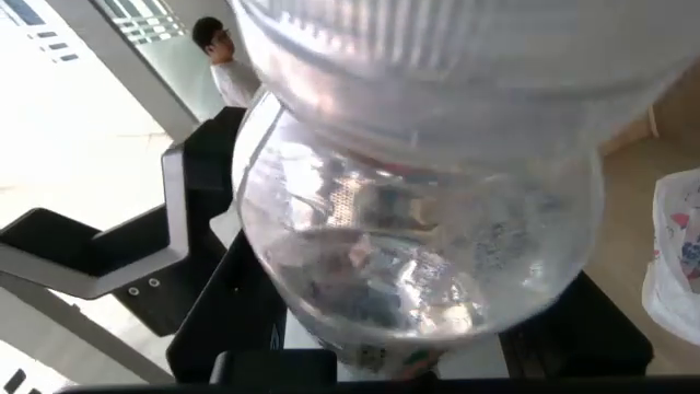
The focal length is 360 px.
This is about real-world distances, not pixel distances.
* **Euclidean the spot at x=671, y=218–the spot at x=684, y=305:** 202 mm.
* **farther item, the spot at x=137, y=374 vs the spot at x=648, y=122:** The spot at x=137, y=374.
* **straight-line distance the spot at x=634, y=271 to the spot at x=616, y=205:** 166 mm.
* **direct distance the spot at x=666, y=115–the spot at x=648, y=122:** 43 mm.
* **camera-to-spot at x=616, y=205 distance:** 713 mm.
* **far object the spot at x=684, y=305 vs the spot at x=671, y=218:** The spot at x=671, y=218.
